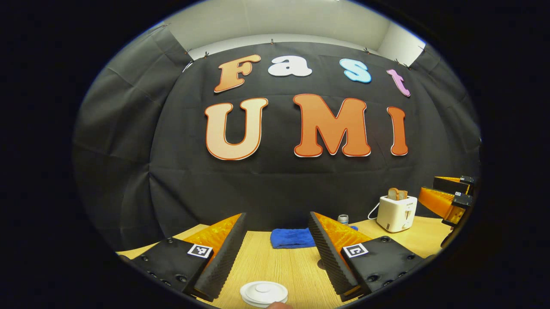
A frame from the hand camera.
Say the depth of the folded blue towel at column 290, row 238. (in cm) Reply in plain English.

Along the camera's viewing axis, the folded blue towel at column 290, row 238 is 45.4cm out.

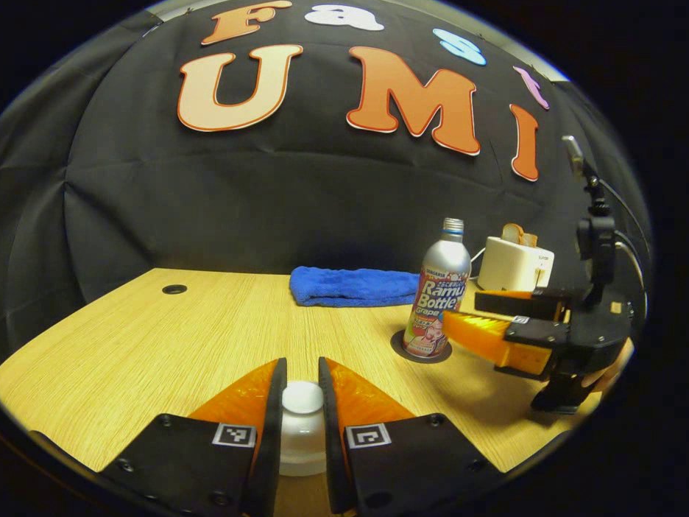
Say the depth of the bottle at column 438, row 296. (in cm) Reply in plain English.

Along the camera's viewing axis, the bottle at column 438, row 296 is 25.9cm out.

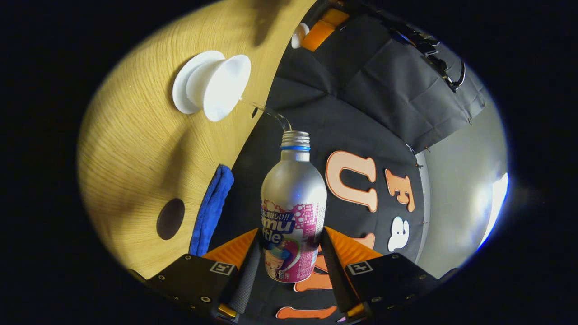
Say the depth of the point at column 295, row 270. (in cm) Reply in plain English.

Along the camera's viewing axis, the point at column 295, row 270 is 10.0cm out.

